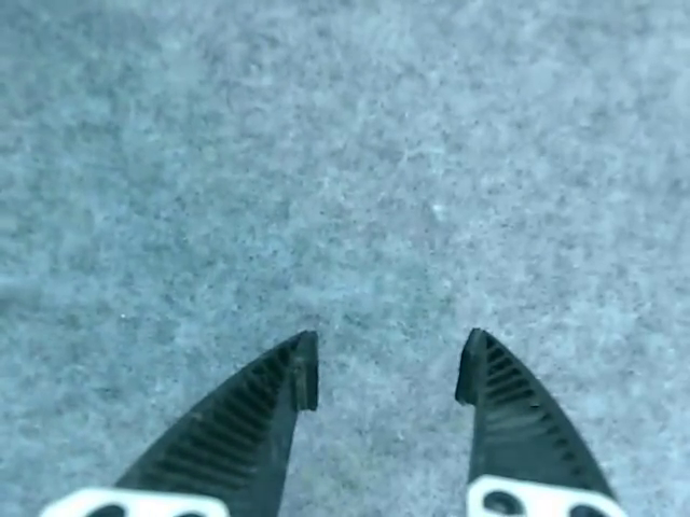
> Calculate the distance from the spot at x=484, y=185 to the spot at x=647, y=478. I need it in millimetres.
Around 92 millimetres, point to point.
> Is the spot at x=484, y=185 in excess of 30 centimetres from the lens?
Nope
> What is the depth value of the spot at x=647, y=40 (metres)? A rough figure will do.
The spot at x=647, y=40 sits about 0.13 metres away.
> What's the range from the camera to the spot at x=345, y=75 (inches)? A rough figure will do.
I'd say 5 inches.
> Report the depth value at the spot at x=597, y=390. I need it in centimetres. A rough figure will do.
It's about 13 centimetres away.
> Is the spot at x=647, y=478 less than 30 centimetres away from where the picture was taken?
Yep
